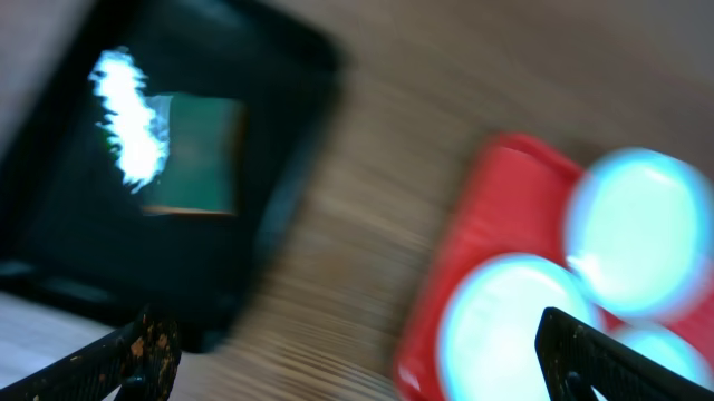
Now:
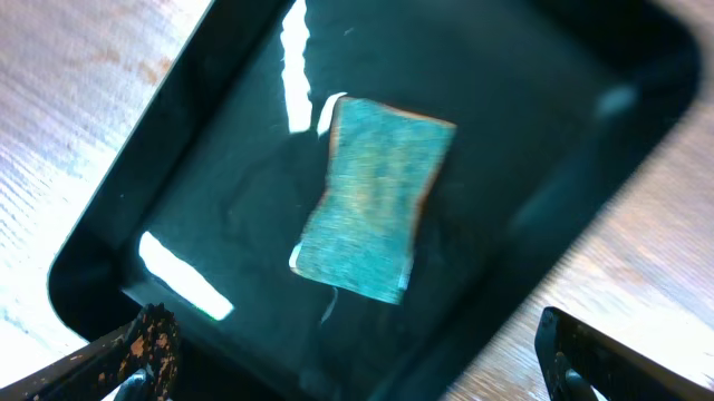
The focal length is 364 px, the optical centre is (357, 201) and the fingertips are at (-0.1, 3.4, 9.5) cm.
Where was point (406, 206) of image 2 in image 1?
[226, 152]
